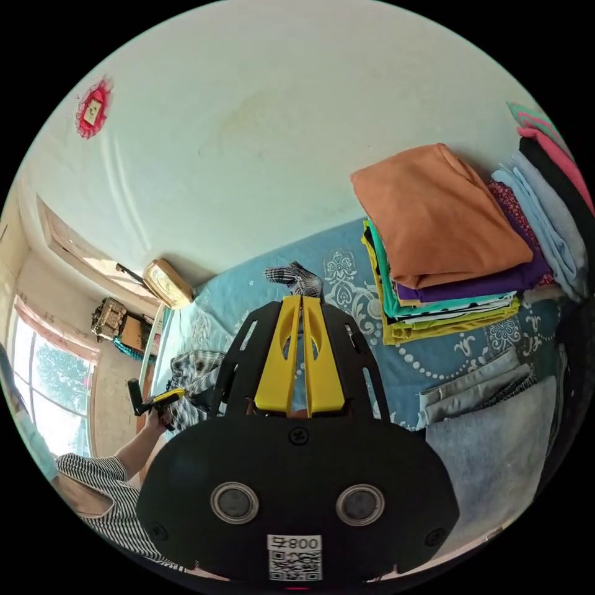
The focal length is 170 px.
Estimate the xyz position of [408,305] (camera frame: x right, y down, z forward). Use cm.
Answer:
(18.4, 0.3, 25.0)

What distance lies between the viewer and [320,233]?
0.642 m

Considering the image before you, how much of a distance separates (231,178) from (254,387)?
2.143ft

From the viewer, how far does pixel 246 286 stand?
2.453 feet

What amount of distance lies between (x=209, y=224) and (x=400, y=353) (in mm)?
827

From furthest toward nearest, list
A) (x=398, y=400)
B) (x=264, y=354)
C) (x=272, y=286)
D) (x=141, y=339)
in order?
(x=141, y=339), (x=272, y=286), (x=398, y=400), (x=264, y=354)

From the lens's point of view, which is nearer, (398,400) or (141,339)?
(398,400)

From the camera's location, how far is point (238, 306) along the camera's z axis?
0.718 m

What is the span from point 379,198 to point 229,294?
725 millimetres

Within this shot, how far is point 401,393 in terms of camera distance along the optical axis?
0.299m

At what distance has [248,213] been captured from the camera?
2.000ft

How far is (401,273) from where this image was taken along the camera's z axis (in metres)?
0.202

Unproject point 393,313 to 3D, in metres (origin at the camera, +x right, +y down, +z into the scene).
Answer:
(0.173, 0.019, 0.282)

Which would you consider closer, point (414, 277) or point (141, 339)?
point (414, 277)

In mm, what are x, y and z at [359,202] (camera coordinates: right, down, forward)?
(217, -344, 520)

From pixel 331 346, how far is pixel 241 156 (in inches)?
23.97

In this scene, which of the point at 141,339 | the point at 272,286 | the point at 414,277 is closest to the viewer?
the point at 414,277

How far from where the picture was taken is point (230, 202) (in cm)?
56.9

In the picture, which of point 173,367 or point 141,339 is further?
point 141,339

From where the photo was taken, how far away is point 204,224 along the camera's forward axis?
662mm

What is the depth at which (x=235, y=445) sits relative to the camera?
0.041 metres

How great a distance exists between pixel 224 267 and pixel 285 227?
1.471ft

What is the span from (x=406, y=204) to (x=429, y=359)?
0.309 m
